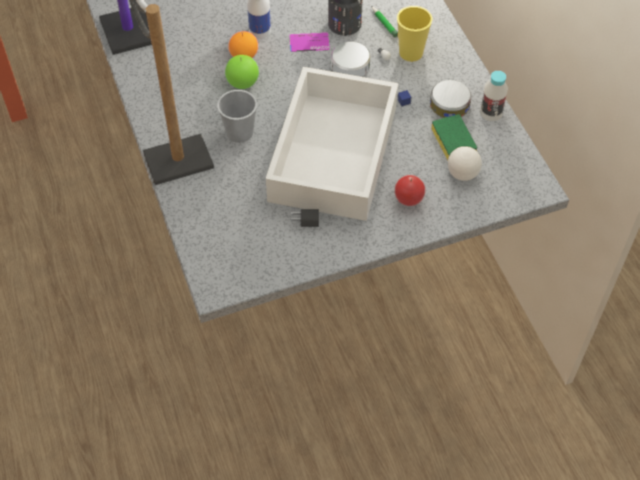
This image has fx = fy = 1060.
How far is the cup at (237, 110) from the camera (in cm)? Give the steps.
Physical size ≈ 10.5 cm
Edge pixels: (237, 90), (237, 142)
Size in pixels = 142 − 90 = 52 px
Distance from the camera = focal length × physical size / size in pixels = 1060 × 10.5 / 52 = 214.0 cm
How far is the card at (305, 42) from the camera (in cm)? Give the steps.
Physical size ≈ 8.4 cm
Edge pixels: (290, 43), (328, 41)
Size in pixels = √((328 − 290)² + (43 − 41)²) = 38 px
Distance from the camera = focal length × physical size / size in pixels = 1060 × 8.4 / 38 = 234.3 cm
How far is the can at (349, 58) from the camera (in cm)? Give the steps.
Physical size ≈ 8.3 cm
Edge pixels: (331, 57), (369, 60)
Size in pixels = √((369 − 331)² + (60 − 57)²) = 38 px
Distance from the camera = focal length × physical size / size in pixels = 1060 × 8.3 / 38 = 231.5 cm
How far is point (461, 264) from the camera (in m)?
3.093
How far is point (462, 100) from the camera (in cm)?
219.0
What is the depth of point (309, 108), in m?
2.219
